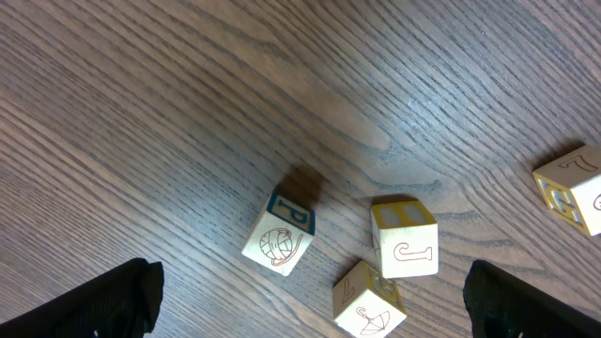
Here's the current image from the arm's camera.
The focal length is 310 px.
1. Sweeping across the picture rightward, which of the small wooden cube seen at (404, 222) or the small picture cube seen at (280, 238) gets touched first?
The small picture cube.
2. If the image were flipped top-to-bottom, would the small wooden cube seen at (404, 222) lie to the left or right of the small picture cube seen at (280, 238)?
Right.
